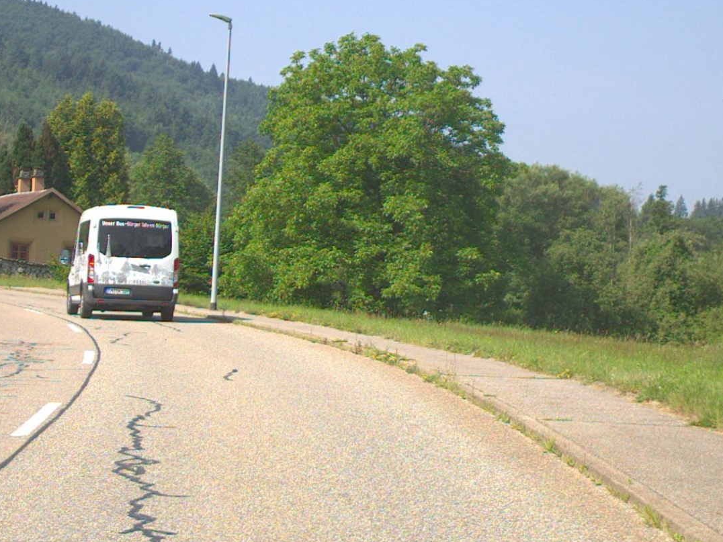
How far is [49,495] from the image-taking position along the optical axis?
1317 cm

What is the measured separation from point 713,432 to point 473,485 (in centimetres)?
405

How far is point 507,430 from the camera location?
59.9ft

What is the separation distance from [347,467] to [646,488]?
2629mm

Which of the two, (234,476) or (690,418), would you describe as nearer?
(234,476)

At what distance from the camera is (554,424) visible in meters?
18.0

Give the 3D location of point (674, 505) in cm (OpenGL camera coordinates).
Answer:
(168, -126, -1247)

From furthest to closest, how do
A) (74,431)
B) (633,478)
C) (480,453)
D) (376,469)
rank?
(74,431), (480,453), (376,469), (633,478)

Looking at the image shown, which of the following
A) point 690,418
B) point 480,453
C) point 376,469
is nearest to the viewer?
point 376,469

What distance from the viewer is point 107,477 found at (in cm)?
1423

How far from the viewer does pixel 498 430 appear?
60.7 feet

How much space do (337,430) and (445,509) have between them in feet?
17.5

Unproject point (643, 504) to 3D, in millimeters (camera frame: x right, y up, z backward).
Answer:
(1577, -1300, -12964)

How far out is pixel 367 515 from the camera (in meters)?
12.5

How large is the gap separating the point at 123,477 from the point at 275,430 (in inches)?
151

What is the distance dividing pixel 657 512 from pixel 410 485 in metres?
1.96

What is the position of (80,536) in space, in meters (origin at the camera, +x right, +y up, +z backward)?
(-1.40, -1.32, -11.45)

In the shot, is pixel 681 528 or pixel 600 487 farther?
pixel 600 487

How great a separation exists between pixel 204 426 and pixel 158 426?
376 mm

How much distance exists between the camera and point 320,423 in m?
18.9

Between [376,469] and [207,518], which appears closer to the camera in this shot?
[207,518]

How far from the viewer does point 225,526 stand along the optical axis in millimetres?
11968

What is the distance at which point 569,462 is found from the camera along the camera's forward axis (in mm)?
15587
